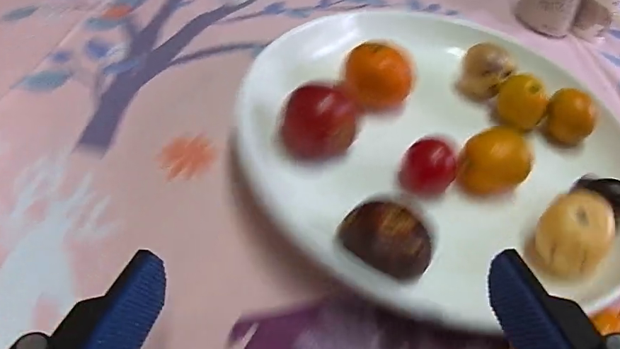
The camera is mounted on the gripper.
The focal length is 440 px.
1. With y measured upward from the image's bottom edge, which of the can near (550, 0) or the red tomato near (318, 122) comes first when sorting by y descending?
the can
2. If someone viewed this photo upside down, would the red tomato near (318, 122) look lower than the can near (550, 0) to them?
no
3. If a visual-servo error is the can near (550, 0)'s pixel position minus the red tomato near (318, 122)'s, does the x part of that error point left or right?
right
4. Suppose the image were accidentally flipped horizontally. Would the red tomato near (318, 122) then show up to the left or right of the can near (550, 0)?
right
